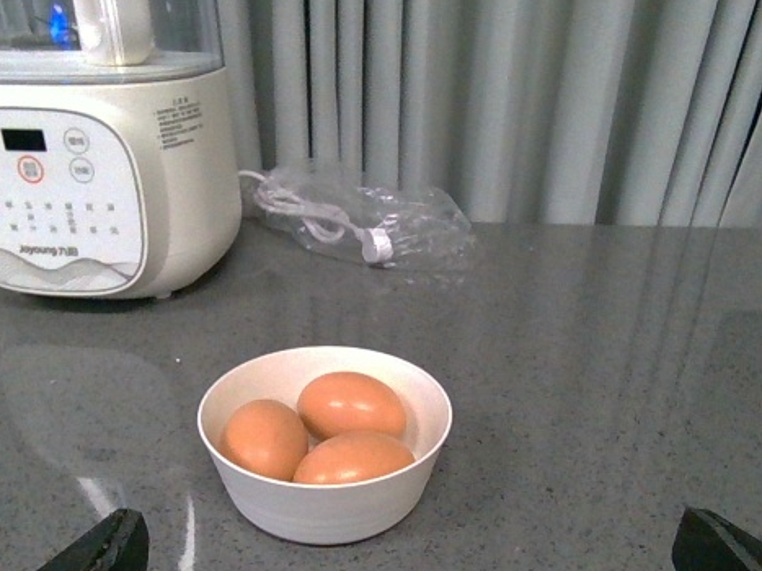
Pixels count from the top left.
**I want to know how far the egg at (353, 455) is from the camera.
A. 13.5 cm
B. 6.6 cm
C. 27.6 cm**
C

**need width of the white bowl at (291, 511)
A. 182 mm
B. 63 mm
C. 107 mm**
C

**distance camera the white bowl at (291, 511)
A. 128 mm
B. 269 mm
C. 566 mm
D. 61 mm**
B

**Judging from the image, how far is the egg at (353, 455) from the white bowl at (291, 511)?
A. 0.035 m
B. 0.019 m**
A

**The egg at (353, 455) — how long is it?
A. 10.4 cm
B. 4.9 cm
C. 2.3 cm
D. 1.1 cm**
B

